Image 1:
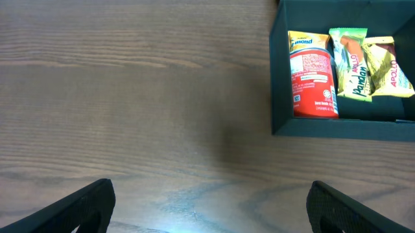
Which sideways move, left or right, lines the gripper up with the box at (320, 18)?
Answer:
Right.
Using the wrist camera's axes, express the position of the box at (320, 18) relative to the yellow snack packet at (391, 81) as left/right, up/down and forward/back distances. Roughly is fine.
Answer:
81 mm left, then 103 mm up, then 32 mm forward.
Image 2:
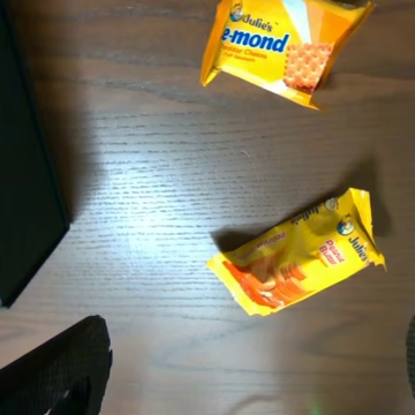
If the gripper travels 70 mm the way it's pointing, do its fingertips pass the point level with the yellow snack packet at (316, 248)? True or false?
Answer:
False.
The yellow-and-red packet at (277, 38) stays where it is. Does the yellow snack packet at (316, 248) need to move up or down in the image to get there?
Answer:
Up.
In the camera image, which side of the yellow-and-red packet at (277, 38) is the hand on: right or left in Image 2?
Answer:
Left.
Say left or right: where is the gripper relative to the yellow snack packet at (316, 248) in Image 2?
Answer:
Left.
